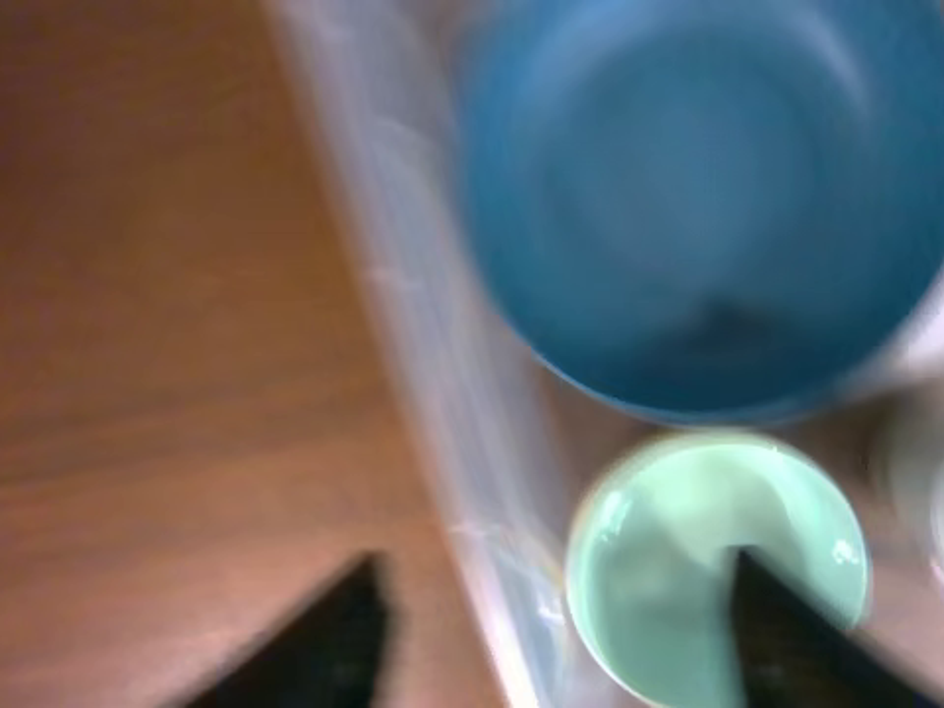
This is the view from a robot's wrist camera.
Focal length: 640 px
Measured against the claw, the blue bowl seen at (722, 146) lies right.
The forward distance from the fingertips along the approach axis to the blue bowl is 241 millimetres.
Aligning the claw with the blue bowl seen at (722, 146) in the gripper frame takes 74 millimetres right and 29 millimetres up.
